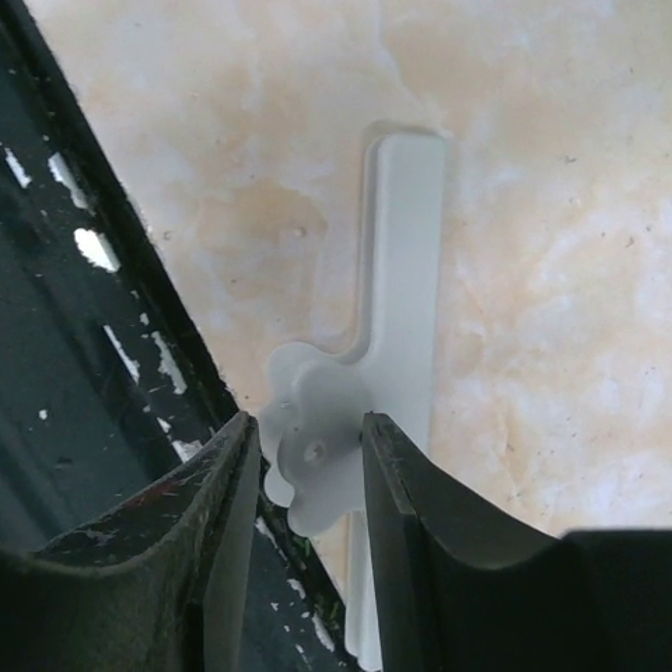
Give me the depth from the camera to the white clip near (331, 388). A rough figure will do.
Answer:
approximately 16cm
